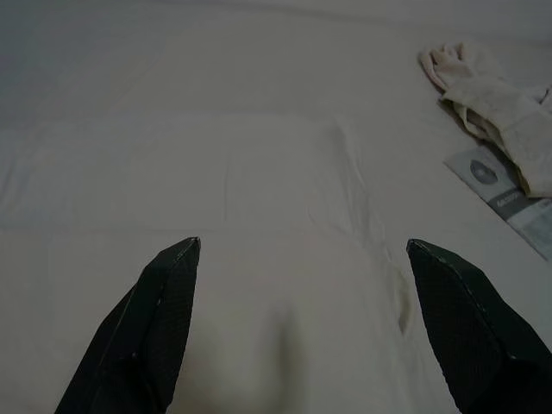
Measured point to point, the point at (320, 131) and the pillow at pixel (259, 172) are 108 mm apart.
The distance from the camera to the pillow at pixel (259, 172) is 352 mm.
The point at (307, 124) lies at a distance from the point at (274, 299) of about 224 mm.
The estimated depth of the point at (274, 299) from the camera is 276 mm.
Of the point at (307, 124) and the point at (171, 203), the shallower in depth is the point at (171, 203).
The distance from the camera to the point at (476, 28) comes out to 878 mm.
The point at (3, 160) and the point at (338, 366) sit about 331 mm from each other.
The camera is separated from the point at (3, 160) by 309 mm.
